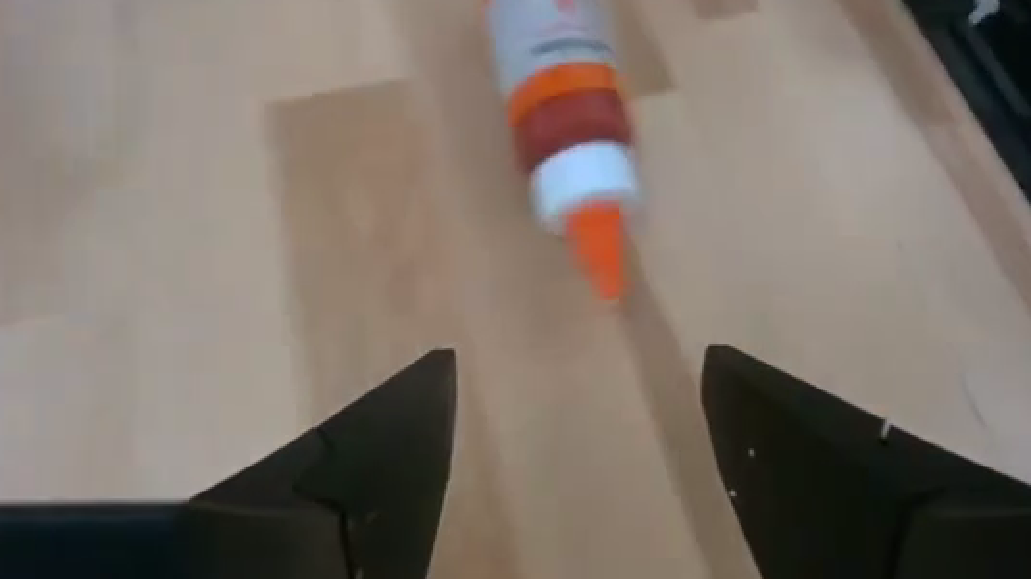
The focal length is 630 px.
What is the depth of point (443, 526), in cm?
15.9
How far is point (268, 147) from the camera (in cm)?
19.8
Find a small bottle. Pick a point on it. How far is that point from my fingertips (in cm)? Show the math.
Where the fingertips would meet: pixel (589, 373), depth ~ 11.0 cm
Small bottle: pixel (541, 8), depth ~ 18.2 cm
Ahead = object depth - fingertip depth = 18.2 - 11.0 = 7.2 cm
Right of the fingertips ~ -0.7 cm
Down from the fingertips ~ -9.4 cm
Total distance = sqrt(ahead**2 + right**2 + down**2) = sqrt(7.2**2 + (-0.7)**2 + (-9.4)**2) = 11.9 cm
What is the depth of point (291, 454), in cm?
6.7
